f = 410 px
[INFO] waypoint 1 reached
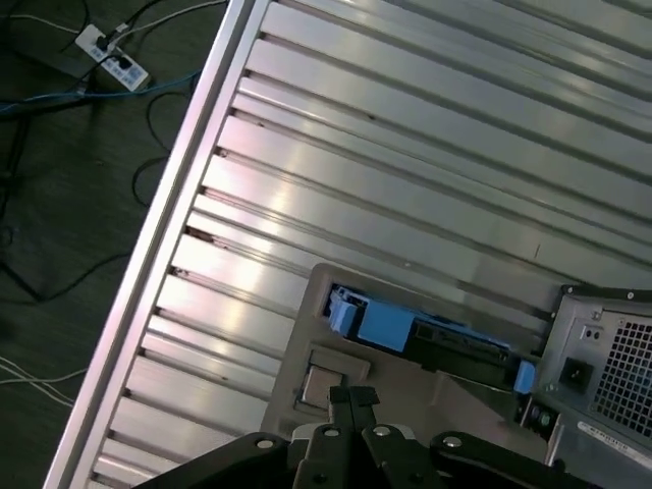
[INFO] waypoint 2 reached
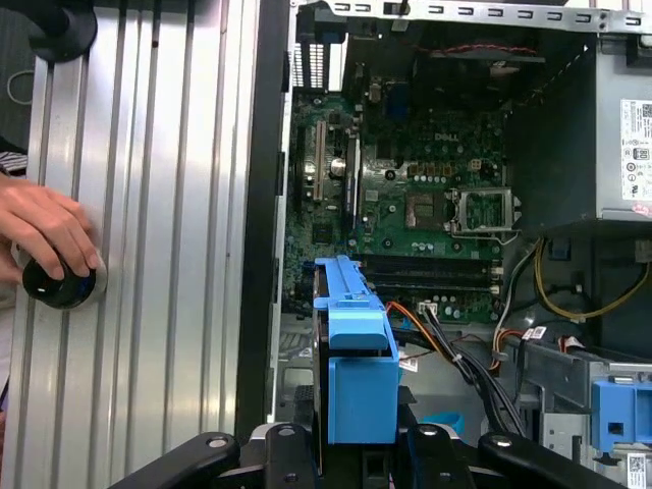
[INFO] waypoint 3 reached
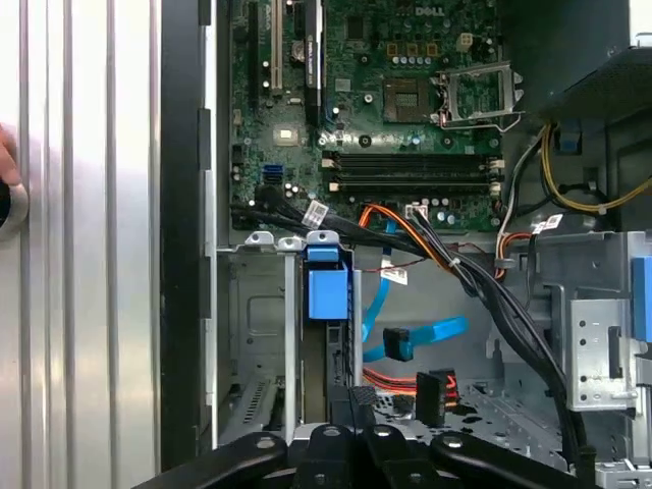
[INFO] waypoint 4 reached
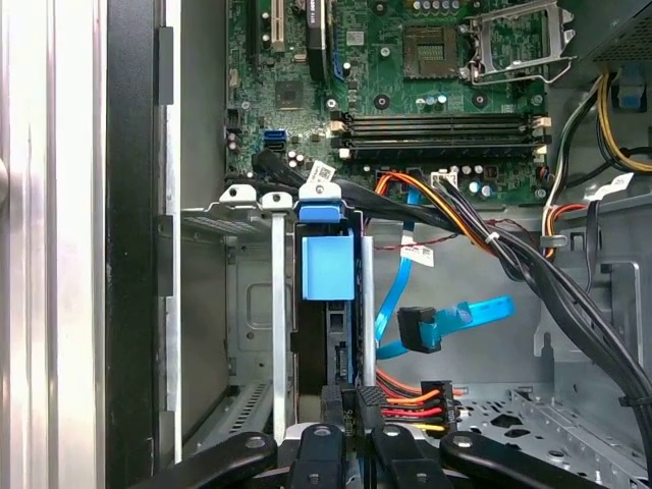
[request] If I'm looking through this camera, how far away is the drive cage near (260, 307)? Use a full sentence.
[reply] The drive cage near (260, 307) appears at a camera distance of 32.2 cm.
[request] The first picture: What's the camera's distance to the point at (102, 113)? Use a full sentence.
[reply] The distance from the camera to the point at (102, 113) is 121.1 cm.
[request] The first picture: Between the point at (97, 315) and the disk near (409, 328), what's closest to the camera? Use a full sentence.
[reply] Of the point at (97, 315) and the disk near (409, 328), the shallower in depth is the disk near (409, 328).
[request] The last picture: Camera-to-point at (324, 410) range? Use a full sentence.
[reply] The point at (324, 410) appears at a camera distance of 14.3 cm.
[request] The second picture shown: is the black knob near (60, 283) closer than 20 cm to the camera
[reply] no
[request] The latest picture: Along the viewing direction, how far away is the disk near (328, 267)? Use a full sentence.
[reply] By my estimate, the disk near (328, 267) is 16.7 cm from the camera.
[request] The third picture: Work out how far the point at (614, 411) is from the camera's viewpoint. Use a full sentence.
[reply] Along the camera's viewing axis, the point at (614, 411) is 23.4 cm out.
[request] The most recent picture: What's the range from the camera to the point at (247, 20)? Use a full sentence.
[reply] From the lens, the point at (247, 20) is about 31.0 cm away.
